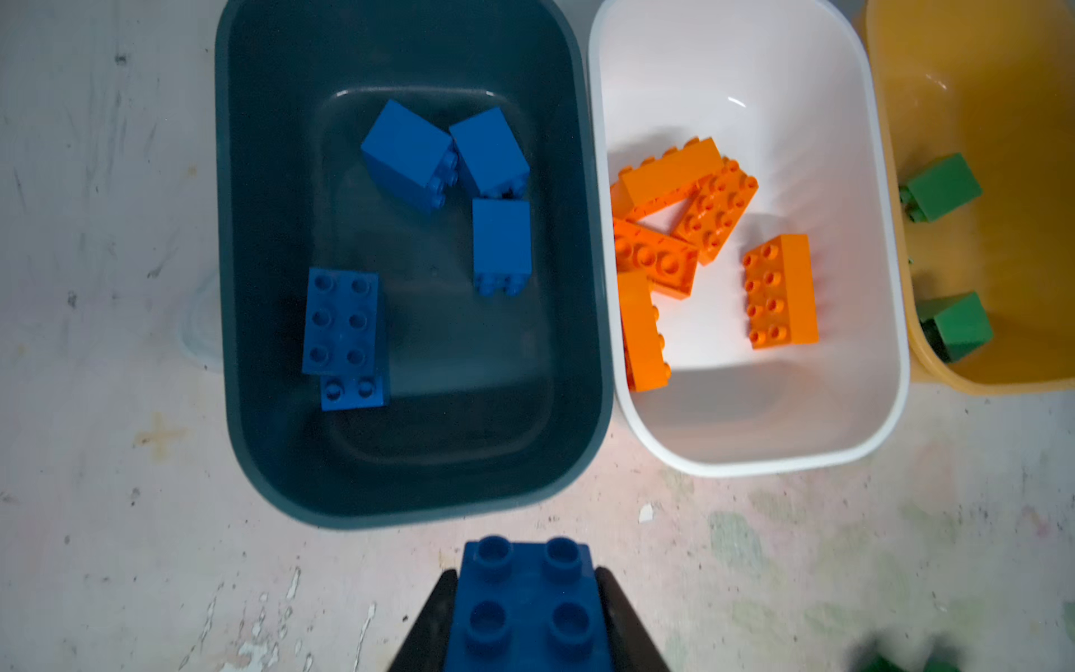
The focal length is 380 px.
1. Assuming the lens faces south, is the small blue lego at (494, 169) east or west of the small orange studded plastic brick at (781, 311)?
east
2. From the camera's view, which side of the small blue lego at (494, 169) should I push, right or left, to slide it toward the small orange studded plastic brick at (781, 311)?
left
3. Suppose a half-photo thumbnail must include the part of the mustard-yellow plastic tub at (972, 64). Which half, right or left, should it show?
right
